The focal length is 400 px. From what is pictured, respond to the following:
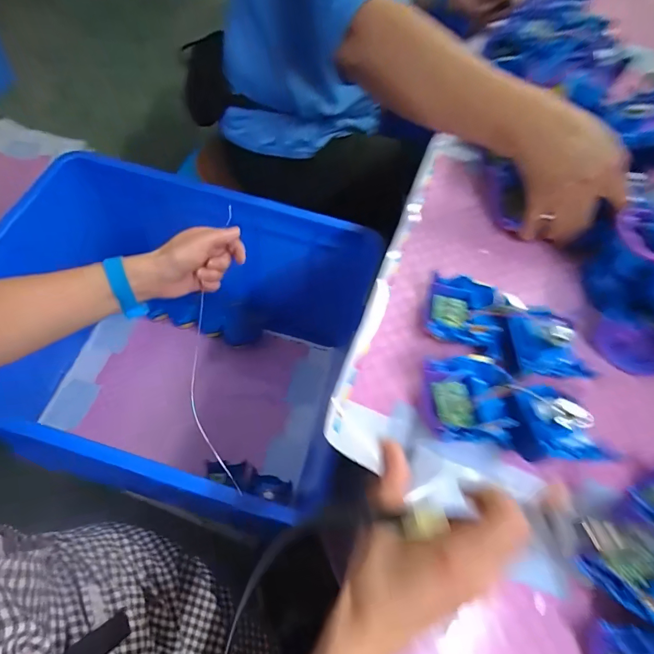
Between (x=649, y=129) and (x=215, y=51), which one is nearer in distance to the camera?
(x=649, y=129)

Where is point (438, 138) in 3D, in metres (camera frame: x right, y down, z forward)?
(0.158, -0.275, 0.653)

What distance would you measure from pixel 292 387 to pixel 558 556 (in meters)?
0.621

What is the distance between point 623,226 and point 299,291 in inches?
20.22

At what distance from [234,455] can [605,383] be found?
648 millimetres

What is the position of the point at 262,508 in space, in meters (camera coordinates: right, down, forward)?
(-0.076, 0.210, 0.439)

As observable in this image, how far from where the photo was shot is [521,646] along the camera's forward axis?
325 mm

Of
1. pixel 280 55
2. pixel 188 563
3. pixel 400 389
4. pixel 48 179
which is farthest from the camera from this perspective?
pixel 280 55

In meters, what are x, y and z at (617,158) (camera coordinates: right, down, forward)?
(0.315, -0.182, 0.507)

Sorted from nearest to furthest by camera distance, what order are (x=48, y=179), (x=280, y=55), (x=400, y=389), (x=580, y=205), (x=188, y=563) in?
(x=400, y=389) < (x=188, y=563) < (x=580, y=205) < (x=48, y=179) < (x=280, y=55)

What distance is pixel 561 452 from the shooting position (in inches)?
14.65

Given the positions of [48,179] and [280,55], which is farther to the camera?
[280,55]

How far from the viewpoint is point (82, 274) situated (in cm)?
38.7

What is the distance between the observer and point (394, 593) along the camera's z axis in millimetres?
226

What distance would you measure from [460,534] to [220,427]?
0.706m

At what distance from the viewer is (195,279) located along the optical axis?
47.1 cm

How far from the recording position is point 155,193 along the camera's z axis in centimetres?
72.8

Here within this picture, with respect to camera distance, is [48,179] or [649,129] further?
[48,179]

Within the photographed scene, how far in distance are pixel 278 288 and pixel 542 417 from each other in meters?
0.566

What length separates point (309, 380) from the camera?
35.79 inches

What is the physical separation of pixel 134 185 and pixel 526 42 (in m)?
0.654

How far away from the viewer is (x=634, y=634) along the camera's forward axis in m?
0.320

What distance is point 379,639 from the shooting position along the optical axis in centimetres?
22.8
